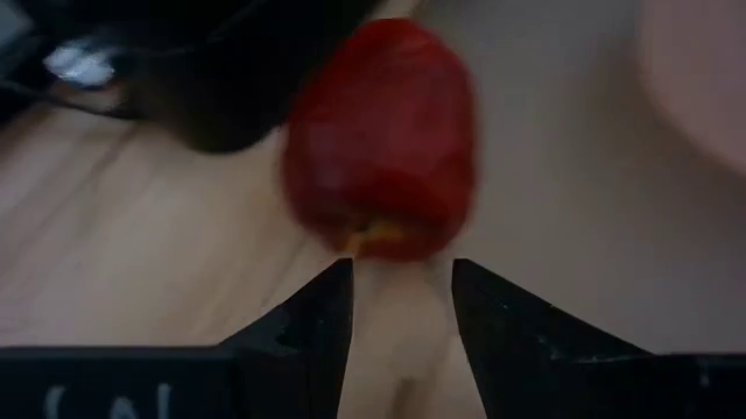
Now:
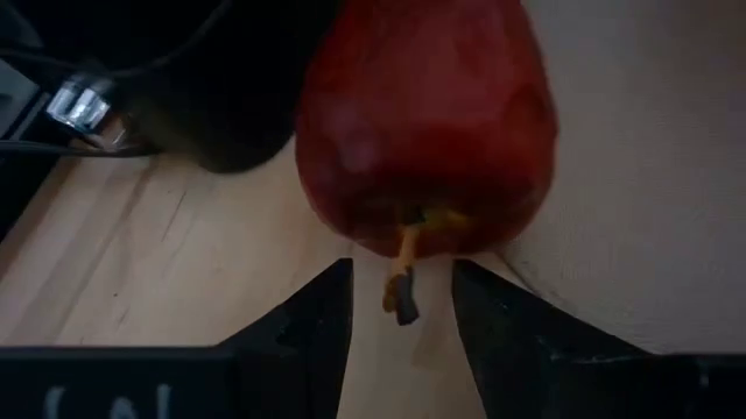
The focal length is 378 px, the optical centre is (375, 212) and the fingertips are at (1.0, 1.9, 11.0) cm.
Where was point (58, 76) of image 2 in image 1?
[66, 29]
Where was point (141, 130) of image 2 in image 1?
[136, 100]
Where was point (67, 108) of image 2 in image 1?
[67, 64]
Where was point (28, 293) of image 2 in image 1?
out of view
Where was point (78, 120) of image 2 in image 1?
[74, 77]
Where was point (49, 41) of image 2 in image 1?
[74, 5]
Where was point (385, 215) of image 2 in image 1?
[339, 220]
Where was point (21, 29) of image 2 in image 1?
out of view
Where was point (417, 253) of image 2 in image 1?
[361, 254]
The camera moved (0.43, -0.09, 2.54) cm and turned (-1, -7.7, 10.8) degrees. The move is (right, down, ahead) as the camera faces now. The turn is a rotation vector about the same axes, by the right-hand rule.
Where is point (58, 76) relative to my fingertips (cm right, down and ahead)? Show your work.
In image 1: (66, 29)
Lens distortion: small
Corrected for the turn = (66, 29) rotated by (1, 7.7, -10.8) degrees = (115, 90)
Parallax in x = 115 - 58 = 57 px
Pixels from centre = 115 - 375 = -260 px
Depth = (focal length × move right - pixels from centre × move ahead) / parallax = (378 × 0.43 - (-260) × 2.54) / 57 = (162.54 - (-660.4)) / 57 = 822.94 / 57 = 14.4 cm
Right of the camera ≈ -12.2 cm
Down from the camera ≈ -5.3 cm
Offset = (right, down, depth) - fingertips = (-12.2, -5.3, 14.4) - (1.0, 1.9, 11.0) = (-13.2, -7.2, 3.4) cm
Would closing now pinch that exact spot? no
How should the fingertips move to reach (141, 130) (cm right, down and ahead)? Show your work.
In image 1: (136, 100)
Lens distortion: small
Corrected for the turn = (136, 100) rotated by (1, 7.7, -10.8) degrees = (185, 140)
Parallax in x = 185 - 141 = 44 px
Pixels from centre = 185 - 375 = -190 px
Depth = (focal length × move right - pixels from centre × move ahead) / parallax = (378 × 0.43 - (-190) × 2.54) / 44 = (162.54 - (-482.6)) / 44 = 645.14 / 44 = 14.7 cm
Right of the camera = (x - centre x) × depth / focal length = (141 - 375) × 14.7 / 378 = -9.1 cm
Down from the camera = (y - centre y) × depth / focal length = (130 - 212) × 14.7 / 378 = -3.2 cm
Offset = (right, down, depth) - fingertips = (-9.1, -3.2, 14.7) - (1.0, 1.9, 11.0) = (-10.1, -5.1, 3.7) cm
Would closing now pinch that exact spot? no
